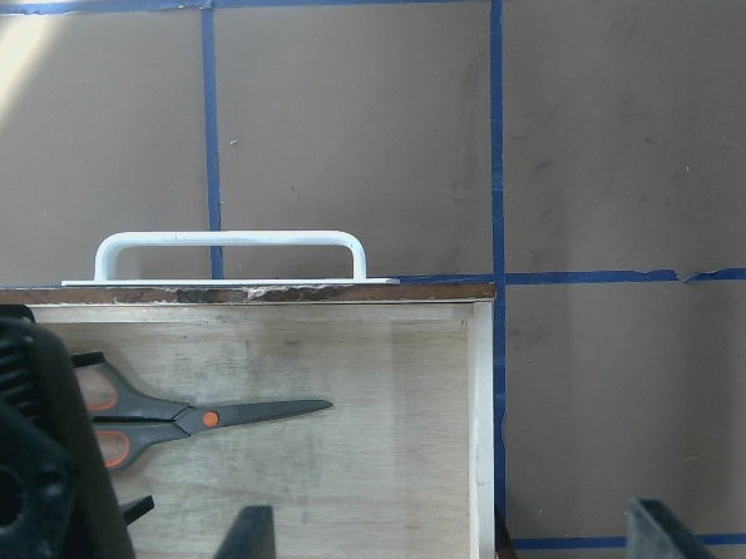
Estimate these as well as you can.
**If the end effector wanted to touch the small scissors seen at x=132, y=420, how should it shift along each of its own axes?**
Left: 19.0 centimeters; down: 4.1 centimeters; forward: 21.3 centimeters

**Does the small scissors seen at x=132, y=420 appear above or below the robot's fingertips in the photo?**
Above

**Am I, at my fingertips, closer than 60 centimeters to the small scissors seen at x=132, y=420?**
Yep

